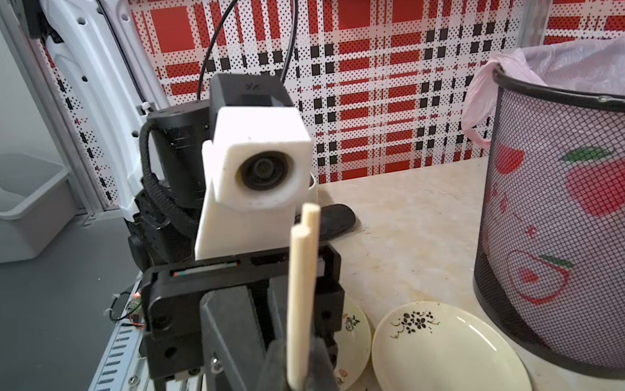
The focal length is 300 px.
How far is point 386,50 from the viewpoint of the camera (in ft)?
2.193

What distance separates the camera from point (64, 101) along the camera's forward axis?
22.59 inches

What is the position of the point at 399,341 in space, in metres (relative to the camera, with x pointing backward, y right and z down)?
(-0.370, 0.103, 0.163)

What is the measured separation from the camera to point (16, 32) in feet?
1.627

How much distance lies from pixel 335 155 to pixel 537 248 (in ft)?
1.616

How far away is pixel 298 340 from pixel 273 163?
5.6 centimetres

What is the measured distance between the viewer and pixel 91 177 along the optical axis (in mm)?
643

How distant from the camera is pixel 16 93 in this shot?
56.8 centimetres

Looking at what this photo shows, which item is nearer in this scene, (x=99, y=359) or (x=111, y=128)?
(x=111, y=128)

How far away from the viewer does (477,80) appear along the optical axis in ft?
1.186

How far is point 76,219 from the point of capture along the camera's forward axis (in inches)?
25.70

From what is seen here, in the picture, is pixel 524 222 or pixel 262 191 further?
pixel 524 222

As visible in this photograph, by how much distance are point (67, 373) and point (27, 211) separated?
31.0 centimetres

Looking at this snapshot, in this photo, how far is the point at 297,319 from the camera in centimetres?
7.8

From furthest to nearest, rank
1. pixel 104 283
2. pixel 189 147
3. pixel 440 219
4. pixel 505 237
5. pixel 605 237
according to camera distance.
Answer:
pixel 440 219, pixel 104 283, pixel 505 237, pixel 605 237, pixel 189 147

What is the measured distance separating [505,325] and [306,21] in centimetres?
57.9

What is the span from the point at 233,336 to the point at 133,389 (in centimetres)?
32.3

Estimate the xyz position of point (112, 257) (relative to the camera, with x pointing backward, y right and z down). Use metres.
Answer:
(-0.532, -0.371, 0.107)

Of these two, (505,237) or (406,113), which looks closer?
(505,237)

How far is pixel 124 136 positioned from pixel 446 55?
687mm

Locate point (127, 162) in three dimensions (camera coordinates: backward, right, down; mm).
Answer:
(-295, -190, -32)

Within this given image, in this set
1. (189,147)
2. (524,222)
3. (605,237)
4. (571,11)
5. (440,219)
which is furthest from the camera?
(571,11)

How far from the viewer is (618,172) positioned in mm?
241
